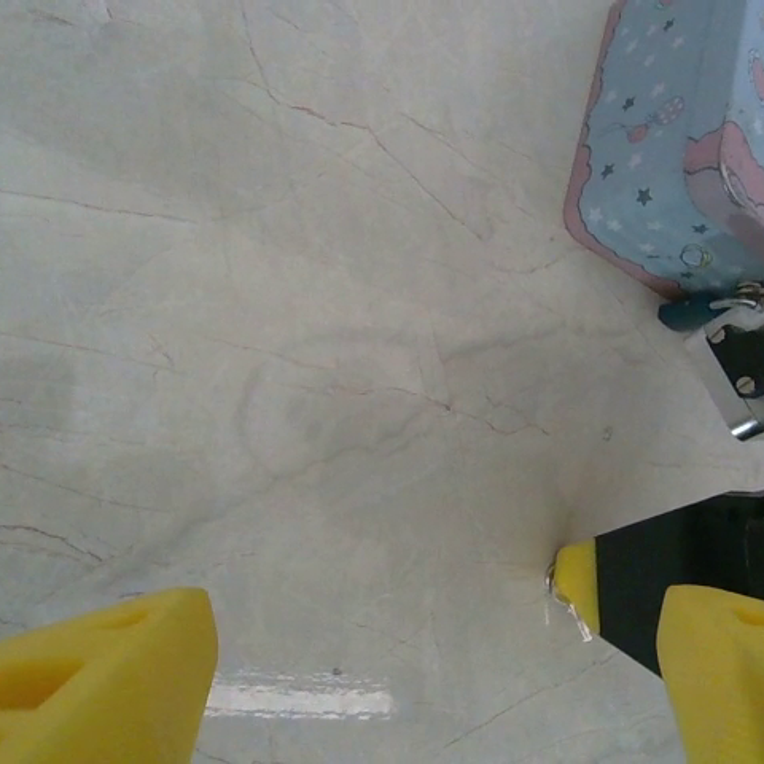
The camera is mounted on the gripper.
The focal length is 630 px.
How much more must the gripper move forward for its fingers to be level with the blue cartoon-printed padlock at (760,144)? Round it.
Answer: Approx. 17 centimetres
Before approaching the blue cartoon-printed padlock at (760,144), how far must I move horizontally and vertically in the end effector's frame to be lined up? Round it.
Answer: Right by 12 centimetres, up by 5 centimetres
